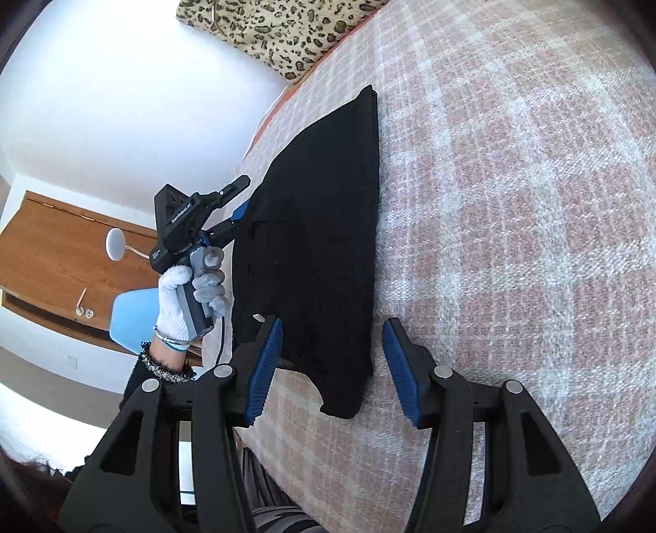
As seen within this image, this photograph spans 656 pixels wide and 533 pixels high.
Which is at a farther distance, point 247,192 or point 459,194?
point 247,192

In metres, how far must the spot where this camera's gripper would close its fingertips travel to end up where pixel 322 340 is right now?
0.02

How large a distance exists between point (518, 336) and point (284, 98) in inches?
23.22

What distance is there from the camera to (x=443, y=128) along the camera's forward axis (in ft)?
0.39

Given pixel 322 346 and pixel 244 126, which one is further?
pixel 244 126

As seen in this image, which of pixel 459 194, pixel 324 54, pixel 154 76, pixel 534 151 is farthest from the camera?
pixel 154 76

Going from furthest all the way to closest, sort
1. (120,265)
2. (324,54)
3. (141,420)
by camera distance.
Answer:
(120,265) → (324,54) → (141,420)

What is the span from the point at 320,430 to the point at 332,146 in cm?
20.4

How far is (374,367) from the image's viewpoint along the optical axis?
0.12 m

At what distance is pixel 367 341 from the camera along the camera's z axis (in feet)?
0.41

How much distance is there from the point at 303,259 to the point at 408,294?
0.275 feet

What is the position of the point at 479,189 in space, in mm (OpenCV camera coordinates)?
(66, -31, 97)

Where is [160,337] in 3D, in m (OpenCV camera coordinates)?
(-0.230, 0.107, 0.276)

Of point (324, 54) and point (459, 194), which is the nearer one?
point (459, 194)

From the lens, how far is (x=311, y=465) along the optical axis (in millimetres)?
134

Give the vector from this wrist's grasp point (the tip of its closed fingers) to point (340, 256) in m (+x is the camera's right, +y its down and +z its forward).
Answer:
(0.004, -0.038, 0.022)

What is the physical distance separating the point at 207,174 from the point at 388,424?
111.2cm

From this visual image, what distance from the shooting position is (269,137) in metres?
0.43

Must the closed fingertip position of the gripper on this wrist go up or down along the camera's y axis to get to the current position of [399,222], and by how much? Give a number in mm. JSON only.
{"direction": "up", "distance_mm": 56}

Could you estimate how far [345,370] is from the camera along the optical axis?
124 millimetres

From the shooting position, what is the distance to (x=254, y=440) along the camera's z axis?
207mm

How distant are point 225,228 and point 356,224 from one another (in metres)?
0.25

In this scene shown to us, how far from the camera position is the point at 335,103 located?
238 millimetres

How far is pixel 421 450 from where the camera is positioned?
84 mm

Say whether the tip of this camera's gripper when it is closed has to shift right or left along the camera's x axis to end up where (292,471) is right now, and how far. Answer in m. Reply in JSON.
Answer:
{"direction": "left", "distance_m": 0.032}

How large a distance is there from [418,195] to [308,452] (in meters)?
0.18

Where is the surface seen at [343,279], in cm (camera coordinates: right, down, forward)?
(0.7, 1.2, 14.4)
